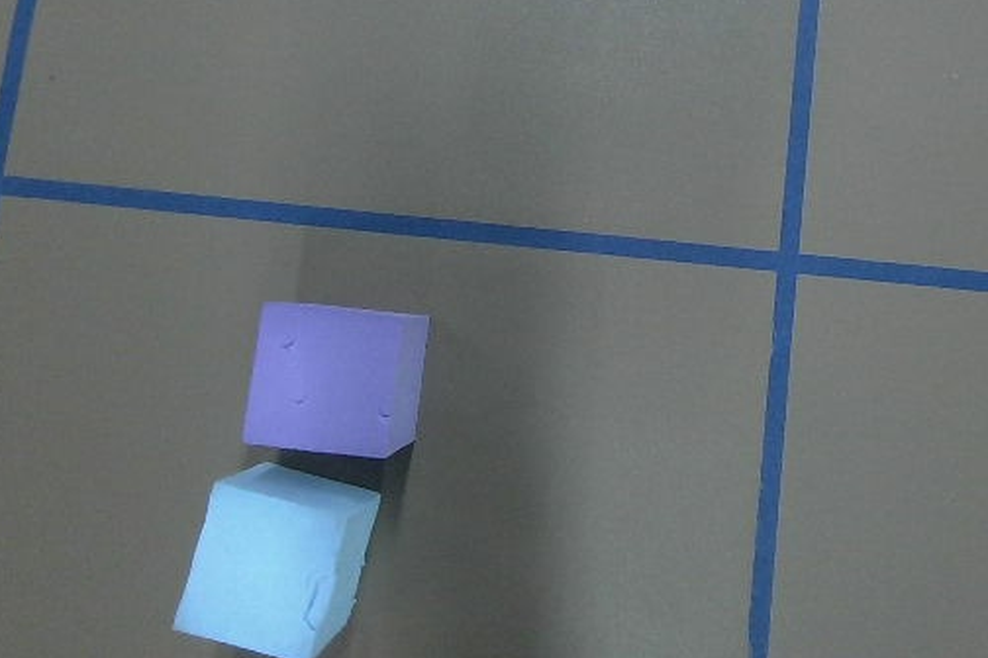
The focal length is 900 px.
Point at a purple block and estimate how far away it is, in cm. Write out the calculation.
Pixel: (336, 373)
Opposite edges: (253, 370), (419, 389)
Apparent size = √((419 - 253)² + (389 - 370)²) = 167 px
Real size ≈ 7.3 cm
Distance from the camera = focal length · real size / apparent size = 900 · 7.3 / 167 = 39.3 cm
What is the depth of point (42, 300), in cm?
44.5
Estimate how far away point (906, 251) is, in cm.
44.8
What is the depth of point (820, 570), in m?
0.431
